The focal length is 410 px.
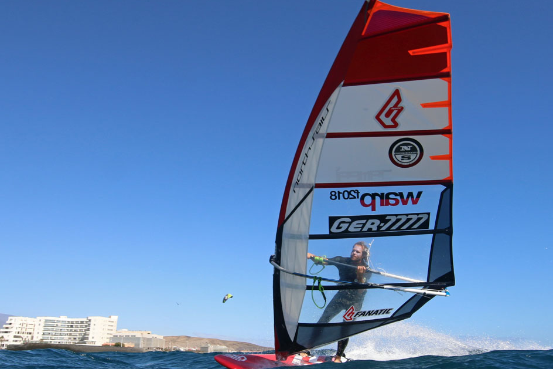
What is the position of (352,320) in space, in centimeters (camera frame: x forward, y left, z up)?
(732, -137, -244)

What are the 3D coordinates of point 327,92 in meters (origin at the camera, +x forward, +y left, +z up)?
(6.98, -0.87, 1.53)

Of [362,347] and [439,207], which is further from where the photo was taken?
[362,347]

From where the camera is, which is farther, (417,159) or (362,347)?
(362,347)

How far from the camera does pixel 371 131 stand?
6.76 m

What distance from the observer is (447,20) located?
6.52m

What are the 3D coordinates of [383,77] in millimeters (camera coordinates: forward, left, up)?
(6702, -1740, 1721)

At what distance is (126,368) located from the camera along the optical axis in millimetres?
7756

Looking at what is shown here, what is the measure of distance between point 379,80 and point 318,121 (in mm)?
1174

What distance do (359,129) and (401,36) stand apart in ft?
5.20

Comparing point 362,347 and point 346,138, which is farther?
point 362,347

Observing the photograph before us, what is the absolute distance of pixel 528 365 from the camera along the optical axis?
251 inches

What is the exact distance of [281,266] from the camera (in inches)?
292

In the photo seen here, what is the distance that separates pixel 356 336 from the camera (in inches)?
296

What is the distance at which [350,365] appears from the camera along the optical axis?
6.94 m

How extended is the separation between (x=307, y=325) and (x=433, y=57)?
504cm

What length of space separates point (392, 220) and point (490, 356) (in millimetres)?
3340

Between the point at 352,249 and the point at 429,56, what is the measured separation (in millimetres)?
3375

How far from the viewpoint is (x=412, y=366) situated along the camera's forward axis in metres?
6.48

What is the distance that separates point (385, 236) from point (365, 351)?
110 inches

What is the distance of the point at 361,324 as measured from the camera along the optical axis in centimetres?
733
